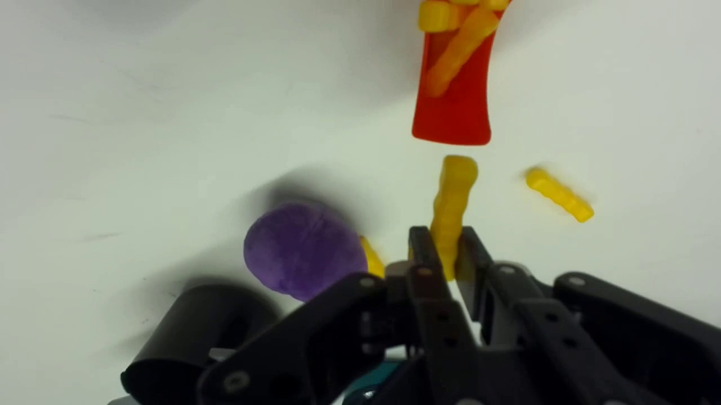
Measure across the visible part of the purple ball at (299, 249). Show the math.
True size ≈ 7.1 cm
Opposite edges: (253, 273), (347, 226)
Apparent size = √((347 − 253)² + (273 − 226)²) = 105 px
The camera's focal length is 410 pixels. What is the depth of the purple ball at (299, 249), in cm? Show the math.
Distance = focal length × true size ÷ apparent size = 410 × 7.1 ÷ 105 = 27.7 cm
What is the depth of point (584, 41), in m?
0.231
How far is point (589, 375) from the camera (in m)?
0.076
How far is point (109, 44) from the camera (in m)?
0.254
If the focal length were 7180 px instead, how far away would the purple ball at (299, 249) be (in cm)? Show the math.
Distance = focal length × true size ÷ apparent size = 7180 × 7.1 ÷ 105 = 485.5 cm
